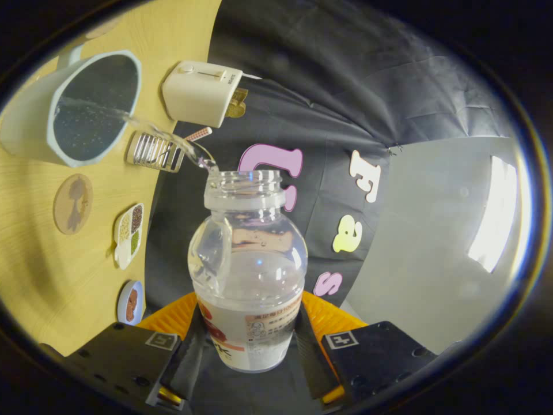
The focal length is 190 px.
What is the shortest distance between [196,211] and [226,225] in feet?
2.208

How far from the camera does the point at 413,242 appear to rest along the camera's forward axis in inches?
44.46

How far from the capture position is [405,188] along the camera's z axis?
1.220 meters

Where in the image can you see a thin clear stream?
[158, 132]

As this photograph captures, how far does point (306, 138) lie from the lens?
2.988ft

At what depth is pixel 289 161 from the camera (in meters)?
0.873

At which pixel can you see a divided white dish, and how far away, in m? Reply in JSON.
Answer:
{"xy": [129, 233], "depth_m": 0.309}

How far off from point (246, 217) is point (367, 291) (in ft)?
5.328

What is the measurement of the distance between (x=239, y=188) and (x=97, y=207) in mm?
274

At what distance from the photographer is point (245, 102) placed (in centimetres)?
74.8

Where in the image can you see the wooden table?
(26,271)

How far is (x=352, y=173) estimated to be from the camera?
1.083 m

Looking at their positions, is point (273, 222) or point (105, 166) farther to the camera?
point (105, 166)

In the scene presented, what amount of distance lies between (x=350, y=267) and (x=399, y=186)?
800 mm

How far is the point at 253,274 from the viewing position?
0.080m

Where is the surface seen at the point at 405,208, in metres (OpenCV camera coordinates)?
(0.997, -0.004, 1.206)

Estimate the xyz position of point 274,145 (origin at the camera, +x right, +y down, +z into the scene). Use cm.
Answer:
(-0.4, -32.8, 83.3)

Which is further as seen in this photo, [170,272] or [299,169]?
[299,169]

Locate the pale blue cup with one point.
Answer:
(83, 109)

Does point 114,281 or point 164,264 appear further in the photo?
point 164,264

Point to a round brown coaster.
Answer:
(74,204)

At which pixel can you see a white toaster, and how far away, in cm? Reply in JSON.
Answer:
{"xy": [200, 92], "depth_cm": 30.0}

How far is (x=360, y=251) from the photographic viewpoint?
3.998 feet
